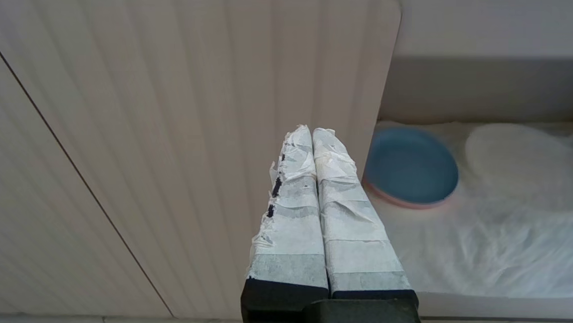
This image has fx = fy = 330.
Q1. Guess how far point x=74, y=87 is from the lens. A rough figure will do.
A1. 35 centimetres

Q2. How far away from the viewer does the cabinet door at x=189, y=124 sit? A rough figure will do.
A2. 39 centimetres

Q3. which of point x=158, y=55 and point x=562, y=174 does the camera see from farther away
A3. Point x=562, y=174

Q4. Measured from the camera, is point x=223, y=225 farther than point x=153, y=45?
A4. Yep

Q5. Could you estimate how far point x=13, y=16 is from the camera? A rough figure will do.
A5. 30 centimetres

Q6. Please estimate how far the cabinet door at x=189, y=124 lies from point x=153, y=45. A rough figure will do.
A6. 10 centimetres

